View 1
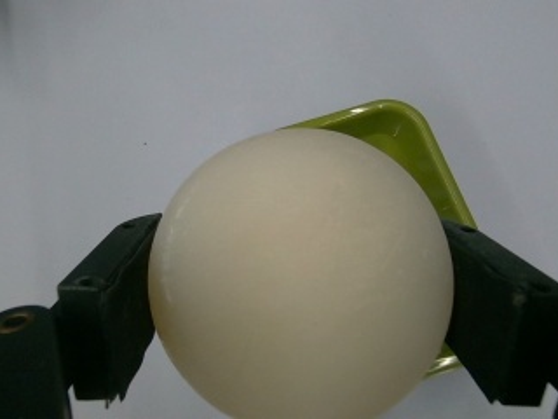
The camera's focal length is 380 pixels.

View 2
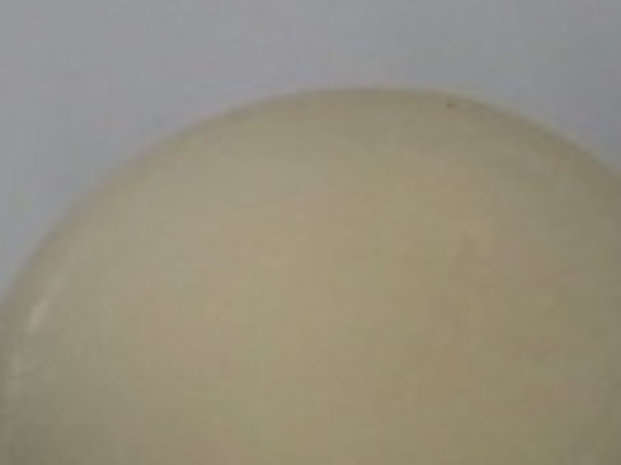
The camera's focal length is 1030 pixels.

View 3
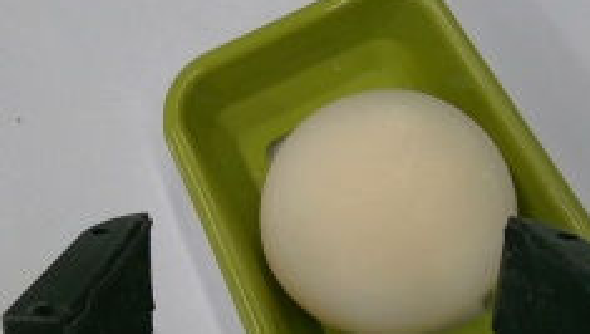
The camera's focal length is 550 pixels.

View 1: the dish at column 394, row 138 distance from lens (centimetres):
21.0
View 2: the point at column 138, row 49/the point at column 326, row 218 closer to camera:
point at column 326, row 218
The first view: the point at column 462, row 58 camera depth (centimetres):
25.0
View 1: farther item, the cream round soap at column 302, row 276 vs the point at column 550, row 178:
point at column 550, row 178
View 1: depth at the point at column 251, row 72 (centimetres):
24.9
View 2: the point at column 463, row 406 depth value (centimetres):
7.4
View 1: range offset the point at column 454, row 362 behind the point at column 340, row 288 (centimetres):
9.1
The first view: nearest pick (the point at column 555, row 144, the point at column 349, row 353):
point at column 349, row 353
